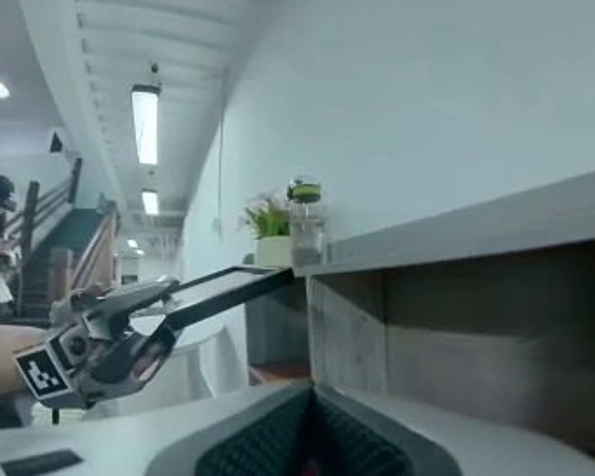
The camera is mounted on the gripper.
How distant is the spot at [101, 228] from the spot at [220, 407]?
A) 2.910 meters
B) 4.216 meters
B
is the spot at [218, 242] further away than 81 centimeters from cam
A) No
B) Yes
B
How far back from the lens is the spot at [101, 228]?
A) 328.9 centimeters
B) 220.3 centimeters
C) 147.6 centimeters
A
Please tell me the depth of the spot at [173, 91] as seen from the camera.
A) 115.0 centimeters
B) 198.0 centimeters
B
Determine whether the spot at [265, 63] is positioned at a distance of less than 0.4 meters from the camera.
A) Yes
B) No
B
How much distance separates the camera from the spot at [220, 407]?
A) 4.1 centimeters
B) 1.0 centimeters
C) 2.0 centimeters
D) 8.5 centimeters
D
